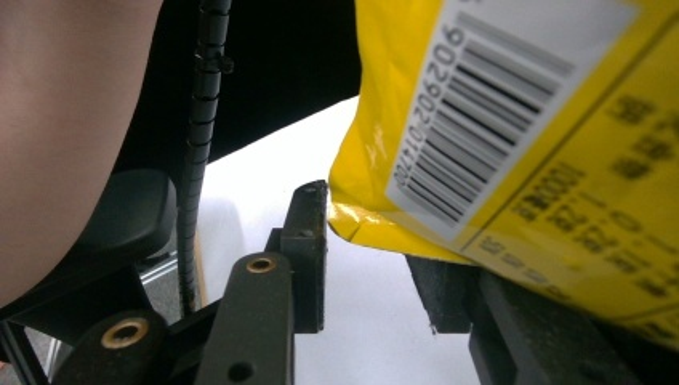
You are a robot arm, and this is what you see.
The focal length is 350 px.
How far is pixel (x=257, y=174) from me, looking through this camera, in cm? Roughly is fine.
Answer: 33 centimetres
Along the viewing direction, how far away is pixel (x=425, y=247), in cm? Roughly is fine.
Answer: 7 centimetres
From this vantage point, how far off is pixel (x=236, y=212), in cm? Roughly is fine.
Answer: 30 centimetres
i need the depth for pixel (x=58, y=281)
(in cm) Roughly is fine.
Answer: 22 centimetres
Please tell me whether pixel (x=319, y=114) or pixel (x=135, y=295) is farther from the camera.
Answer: pixel (x=319, y=114)
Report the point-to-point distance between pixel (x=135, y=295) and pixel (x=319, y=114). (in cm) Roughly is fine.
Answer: 24 centimetres
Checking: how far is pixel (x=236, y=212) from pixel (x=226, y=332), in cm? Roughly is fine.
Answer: 26 centimetres
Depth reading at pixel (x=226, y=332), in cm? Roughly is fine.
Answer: 6 centimetres
